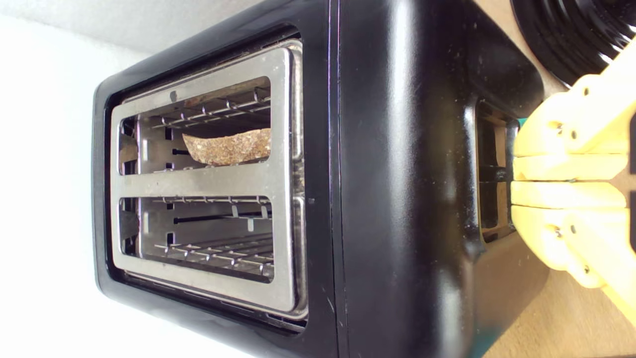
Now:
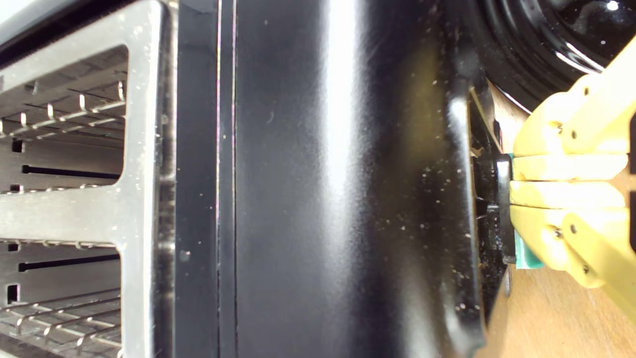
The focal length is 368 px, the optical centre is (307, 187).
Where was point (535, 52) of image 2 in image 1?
[584, 38]
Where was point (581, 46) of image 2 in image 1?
[625, 31]
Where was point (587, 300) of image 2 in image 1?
hidden
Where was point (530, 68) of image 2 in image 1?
[580, 52]
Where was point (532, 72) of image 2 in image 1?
[582, 55]
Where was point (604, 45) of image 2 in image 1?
out of view
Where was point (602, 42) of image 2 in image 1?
out of view
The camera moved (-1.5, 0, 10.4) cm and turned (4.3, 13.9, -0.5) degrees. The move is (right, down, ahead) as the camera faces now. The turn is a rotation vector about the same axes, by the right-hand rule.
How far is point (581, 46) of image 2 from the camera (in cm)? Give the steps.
Match in image 1: (625, 31)
Lens distortion: too large to triangulate
Depth ≈ 29.3 cm
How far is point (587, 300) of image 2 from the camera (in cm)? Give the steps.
Match in image 1: hidden, so can't triangulate
Depth ≈ 28.8 cm
